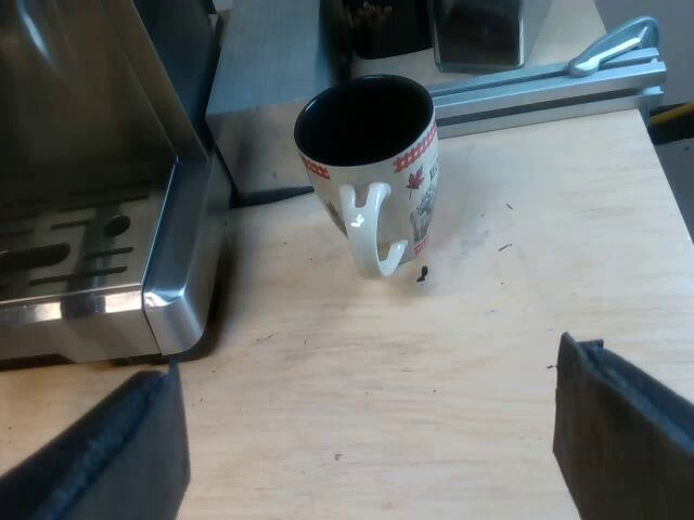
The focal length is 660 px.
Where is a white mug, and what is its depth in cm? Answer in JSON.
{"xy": [374, 163], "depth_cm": 36.1}
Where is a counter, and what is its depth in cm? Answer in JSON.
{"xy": [499, 325], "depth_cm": 40.2}
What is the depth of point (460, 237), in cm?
45.8
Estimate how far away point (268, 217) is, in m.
0.515
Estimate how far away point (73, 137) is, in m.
0.450
